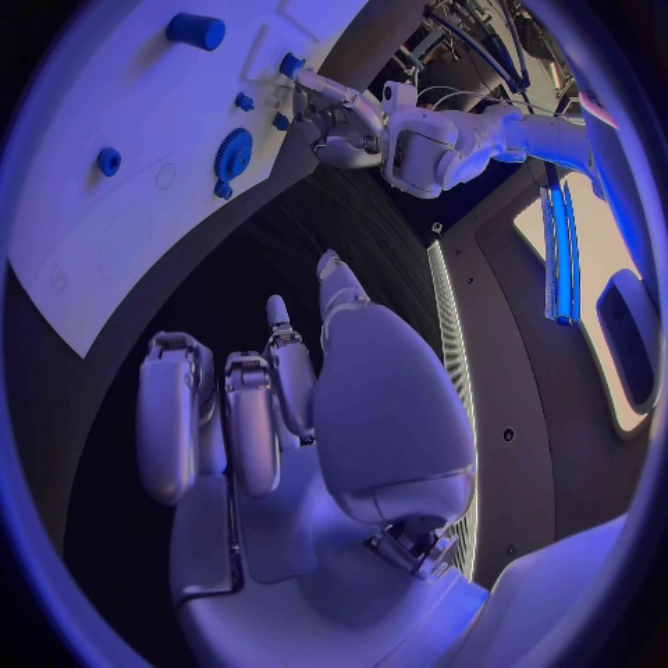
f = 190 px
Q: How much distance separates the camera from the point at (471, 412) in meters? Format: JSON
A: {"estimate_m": 1.103}
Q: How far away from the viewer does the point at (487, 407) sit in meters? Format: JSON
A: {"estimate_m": 1.030}
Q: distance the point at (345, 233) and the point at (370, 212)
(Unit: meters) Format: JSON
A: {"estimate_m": 0.649}
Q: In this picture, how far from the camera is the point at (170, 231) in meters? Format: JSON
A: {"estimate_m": 0.165}
